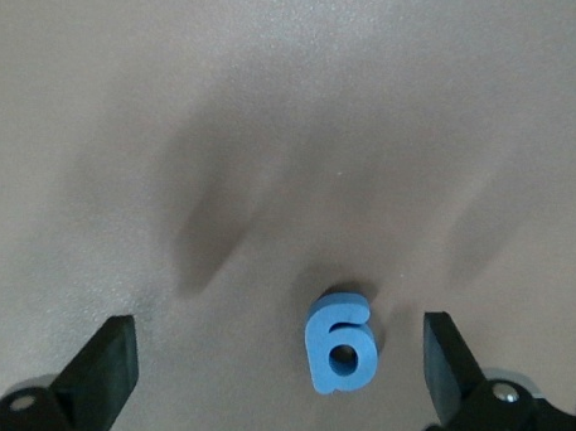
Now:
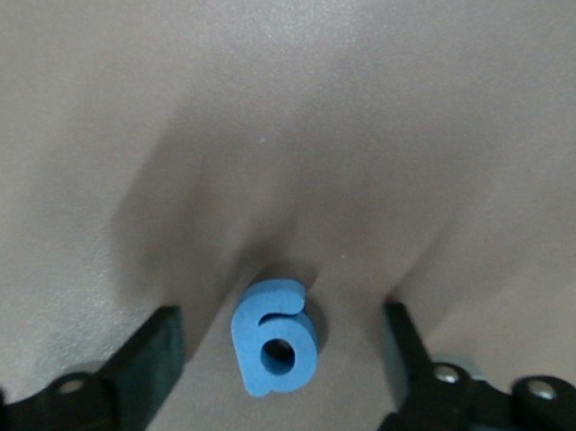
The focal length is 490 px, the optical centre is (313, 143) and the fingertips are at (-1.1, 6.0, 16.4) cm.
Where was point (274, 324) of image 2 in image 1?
[342, 332]
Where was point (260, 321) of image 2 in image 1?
[330, 329]
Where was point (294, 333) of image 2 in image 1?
[358, 340]
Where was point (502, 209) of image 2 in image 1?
[542, 239]
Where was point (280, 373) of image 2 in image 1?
[344, 374]
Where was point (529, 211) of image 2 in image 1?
[567, 241]
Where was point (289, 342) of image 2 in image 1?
[354, 347]
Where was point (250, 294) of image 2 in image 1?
[322, 305]
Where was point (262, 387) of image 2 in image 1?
[328, 386]
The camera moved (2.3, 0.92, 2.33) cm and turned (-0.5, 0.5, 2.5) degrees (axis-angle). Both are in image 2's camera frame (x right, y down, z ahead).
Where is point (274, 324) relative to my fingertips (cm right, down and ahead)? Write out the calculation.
Same point in image 1: (342, 332)
Lens distortion: small
Corrected for the turn = (342, 332) rotated by (0.5, -0.5, -2.5) degrees = (346, 326)
Parallax in x = 346 − 274 = 72 px
Pixels from centre = 346 − 313 = 33 px
Depth = (focal length × move right − pixels from centre × move ahead) ÷ parallax = (490 × 2.3 − 33 × 2.33) ÷ 72 = (1127 − 76.89) ÷ 72 = 1050.11 ÷ 72 = 14.6 cm
Right of the camera = (x − centre x) × depth ÷ focal length = (274 − 313) × 14.6 ÷ 490 = -1.2 cm
Down from the camera = (y − centre y) × depth ÷ focal length = (324 − 143) × 14.6 ÷ 490 = 5.4 cm
Offset = (right, down, depth) − fingertips = (-1.2, 5.4, 14.6) − (-1.1, 6.0, 16.4) = (-0.1, -0.6, -1.8) cm
Is that point where the fingertips would close? yes
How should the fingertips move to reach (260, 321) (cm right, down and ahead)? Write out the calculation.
Same point in image 1: (330, 329)
Lens distortion: small
Corrected for the turn = (330, 329) rotated by (0.5, -0.5, -2.5) degrees = (334, 323)
Parallax in x = 334 − 260 = 74 px
Pixels from centre = 334 − 313 = 21 px
Depth = (focal length × move right − pixels from centre × move ahead) ÷ parallax = (490 × 2.3 − 21 × 2.33) ÷ 74 = (1127 − 48.93) ÷ 74 = 1078.07 ÷ 74 = 14.6 cm
Right of the camera = (x − centre x) × depth ÷ focal length = (260 − 313) × 14.6 ÷ 490 = -1.6 cm
Down from the camera = (y − centre y) × depth ÷ focal length = (321 − 143) × 14.6 ÷ 490 = 5.3 cm
Offset = (right, down, depth) − fingertips = (-1.6, 5.3, 14.6) − (-1.1, 6.0, 16.4) = (-0.5, -0.7, -1.8) cm
Is that point where the fingertips would close? yes
